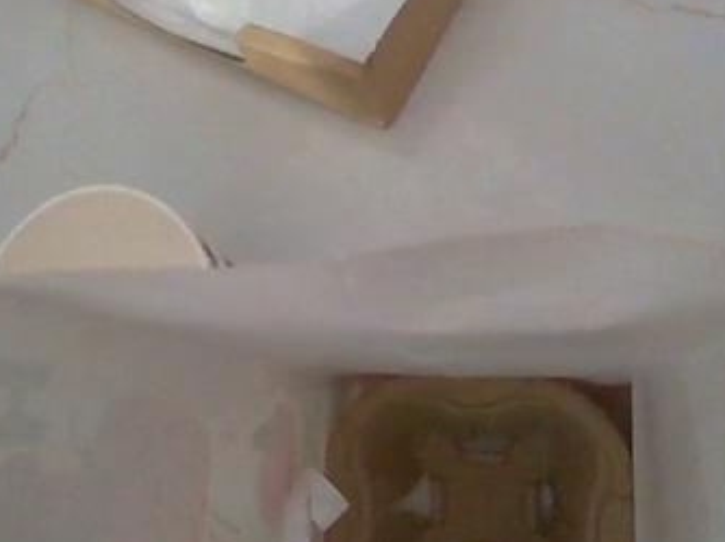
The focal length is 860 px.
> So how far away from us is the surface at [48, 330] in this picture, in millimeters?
That's 129 mm.
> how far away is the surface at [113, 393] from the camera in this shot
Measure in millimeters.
150 mm from the camera.
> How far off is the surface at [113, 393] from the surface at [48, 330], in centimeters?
roughly 2.5 cm
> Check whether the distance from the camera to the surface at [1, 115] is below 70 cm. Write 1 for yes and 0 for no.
1
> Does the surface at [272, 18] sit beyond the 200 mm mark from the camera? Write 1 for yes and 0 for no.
1
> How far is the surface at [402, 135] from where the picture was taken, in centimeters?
Close to 39.1 cm.
